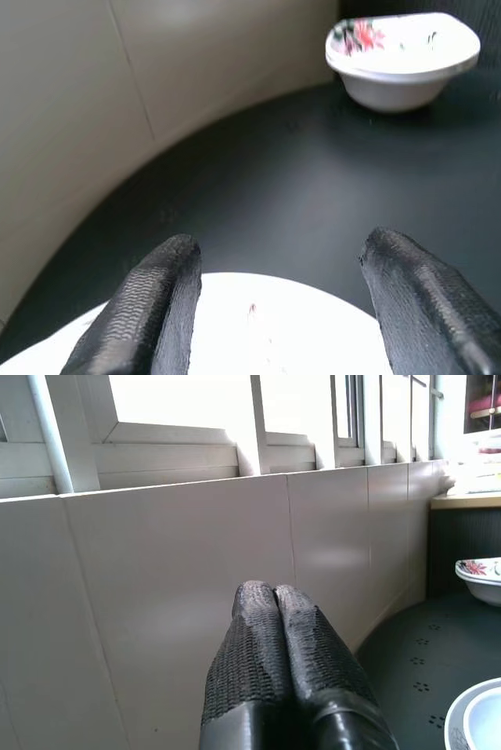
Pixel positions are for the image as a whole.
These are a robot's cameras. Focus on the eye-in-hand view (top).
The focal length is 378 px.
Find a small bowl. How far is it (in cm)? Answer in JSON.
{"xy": [402, 56], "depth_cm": 38.3}
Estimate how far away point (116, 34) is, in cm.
29.2
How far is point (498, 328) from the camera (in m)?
0.061
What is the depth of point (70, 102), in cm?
28.2
